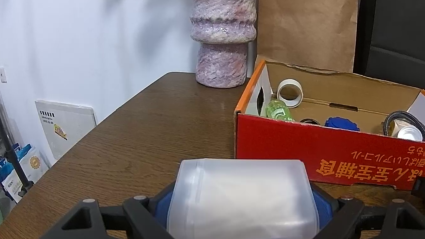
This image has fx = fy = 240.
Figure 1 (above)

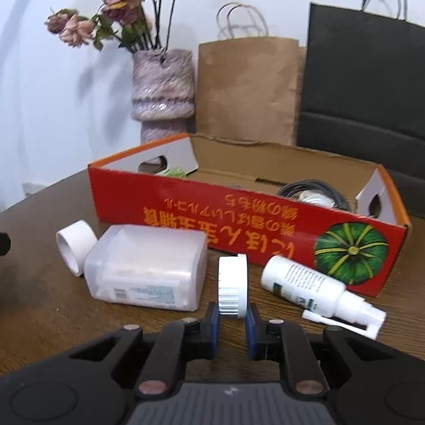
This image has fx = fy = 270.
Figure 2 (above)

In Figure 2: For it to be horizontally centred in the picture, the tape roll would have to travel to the right.
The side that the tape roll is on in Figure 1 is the right.
